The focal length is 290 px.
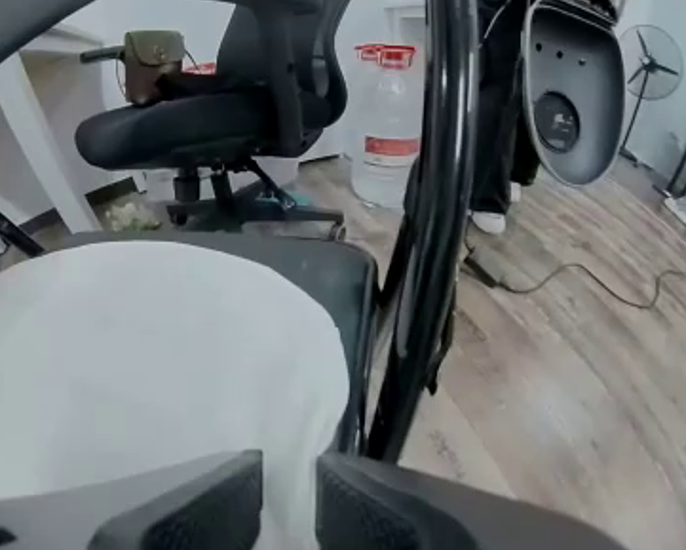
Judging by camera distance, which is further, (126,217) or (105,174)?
(105,174)

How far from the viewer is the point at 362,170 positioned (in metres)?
1.043

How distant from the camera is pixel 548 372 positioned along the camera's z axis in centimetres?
61.0

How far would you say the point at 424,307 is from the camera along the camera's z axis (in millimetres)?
133

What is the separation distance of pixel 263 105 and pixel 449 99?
1.479 ft

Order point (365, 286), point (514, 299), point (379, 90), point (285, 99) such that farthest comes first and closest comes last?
point (379, 90) > point (514, 299) > point (285, 99) > point (365, 286)

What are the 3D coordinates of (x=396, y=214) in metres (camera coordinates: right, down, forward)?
(0.192, -0.218, 1.048)

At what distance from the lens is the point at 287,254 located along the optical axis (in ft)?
0.767

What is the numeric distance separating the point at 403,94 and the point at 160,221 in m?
0.974

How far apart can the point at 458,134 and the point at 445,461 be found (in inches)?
21.50

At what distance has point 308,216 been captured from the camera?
2.710ft

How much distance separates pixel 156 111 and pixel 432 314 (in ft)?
1.511

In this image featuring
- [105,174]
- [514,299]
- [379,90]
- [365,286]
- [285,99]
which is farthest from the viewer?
[105,174]

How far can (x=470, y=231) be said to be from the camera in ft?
3.270

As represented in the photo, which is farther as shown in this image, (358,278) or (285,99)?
(285,99)

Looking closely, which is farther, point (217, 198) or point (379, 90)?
point (379, 90)

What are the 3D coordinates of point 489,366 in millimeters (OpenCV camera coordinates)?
(336, 195, 615)

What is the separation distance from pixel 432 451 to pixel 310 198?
93.2 centimetres

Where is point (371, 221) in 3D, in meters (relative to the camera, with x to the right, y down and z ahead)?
(0.100, -0.183, 1.005)

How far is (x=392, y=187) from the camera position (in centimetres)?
104.5

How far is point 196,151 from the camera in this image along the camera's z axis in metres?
0.416

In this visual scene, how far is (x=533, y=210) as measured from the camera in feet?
3.806

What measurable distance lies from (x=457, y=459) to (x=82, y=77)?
1764mm
